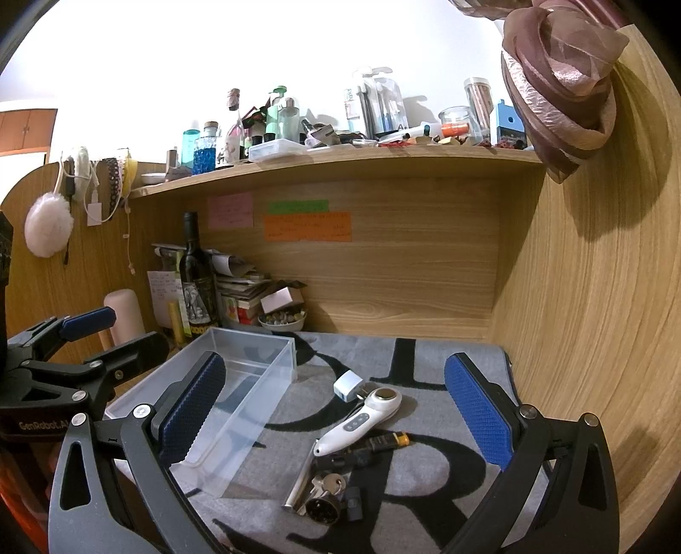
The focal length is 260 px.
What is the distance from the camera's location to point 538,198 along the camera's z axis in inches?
10.80

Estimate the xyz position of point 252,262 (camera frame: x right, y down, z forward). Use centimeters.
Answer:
(-20.2, -5.2, 63.5)

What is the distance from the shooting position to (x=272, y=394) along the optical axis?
0.334 m

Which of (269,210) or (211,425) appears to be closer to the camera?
(211,425)

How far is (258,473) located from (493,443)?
0.270 metres

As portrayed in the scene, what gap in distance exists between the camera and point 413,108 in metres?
0.458

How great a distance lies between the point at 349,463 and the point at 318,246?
443mm

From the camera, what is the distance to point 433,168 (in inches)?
14.37

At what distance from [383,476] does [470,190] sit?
20.10 inches

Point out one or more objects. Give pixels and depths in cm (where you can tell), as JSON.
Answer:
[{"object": "wooden wall", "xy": [596, 320]}, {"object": "small white charger cube", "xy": [348, 386], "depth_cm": 35.6}, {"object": "metal bar", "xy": [298, 484], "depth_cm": 21.1}]

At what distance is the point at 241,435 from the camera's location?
24.9 cm

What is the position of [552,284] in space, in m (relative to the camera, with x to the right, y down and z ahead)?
(0.277, 0.002, 0.247)

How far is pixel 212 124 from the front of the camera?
39.6 cm

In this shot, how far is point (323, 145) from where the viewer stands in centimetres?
33.0

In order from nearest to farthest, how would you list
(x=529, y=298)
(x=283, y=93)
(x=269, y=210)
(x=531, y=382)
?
(x=531, y=382) → (x=529, y=298) → (x=283, y=93) → (x=269, y=210)

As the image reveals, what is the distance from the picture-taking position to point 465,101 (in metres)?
0.418

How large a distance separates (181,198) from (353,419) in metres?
0.672

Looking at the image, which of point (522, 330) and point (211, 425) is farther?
point (522, 330)
